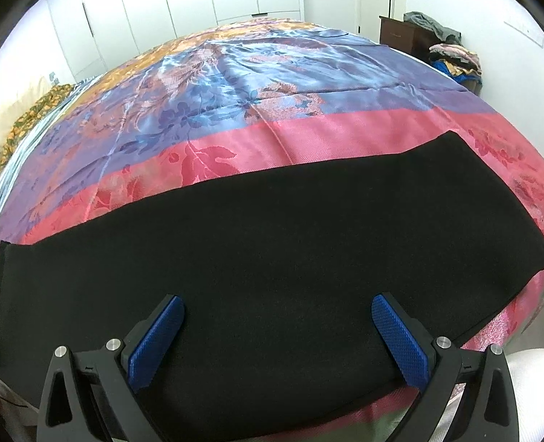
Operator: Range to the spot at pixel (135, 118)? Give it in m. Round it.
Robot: 0.27
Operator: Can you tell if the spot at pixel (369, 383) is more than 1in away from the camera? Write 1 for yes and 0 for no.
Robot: 1
